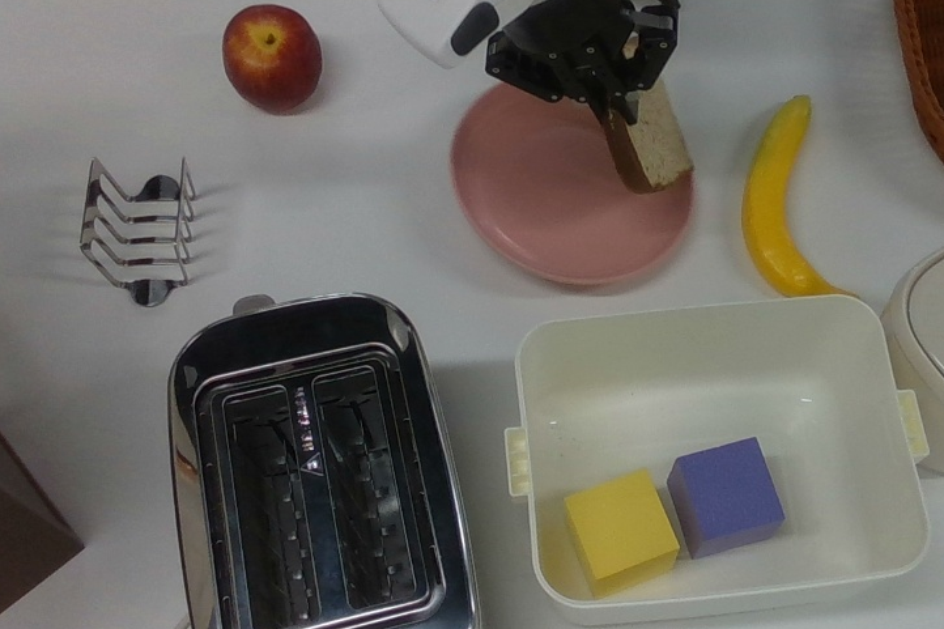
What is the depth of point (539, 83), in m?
0.78
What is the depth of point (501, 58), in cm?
76.3
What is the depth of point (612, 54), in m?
0.75
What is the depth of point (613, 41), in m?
0.73
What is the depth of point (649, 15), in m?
0.73
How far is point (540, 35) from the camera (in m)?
0.69
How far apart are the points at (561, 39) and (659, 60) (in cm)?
8.4
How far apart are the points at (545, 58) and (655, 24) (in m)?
0.07
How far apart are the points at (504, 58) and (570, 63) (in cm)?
4.5
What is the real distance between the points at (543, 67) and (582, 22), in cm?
11.3
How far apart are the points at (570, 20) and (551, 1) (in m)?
0.02
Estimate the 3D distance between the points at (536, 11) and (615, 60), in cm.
10.7
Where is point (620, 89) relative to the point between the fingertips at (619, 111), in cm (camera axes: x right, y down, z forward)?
-0.1, -0.7, -4.8
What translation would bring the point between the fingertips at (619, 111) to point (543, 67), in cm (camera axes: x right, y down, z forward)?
-5.3, -2.5, -3.3
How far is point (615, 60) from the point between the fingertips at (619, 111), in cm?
7.1
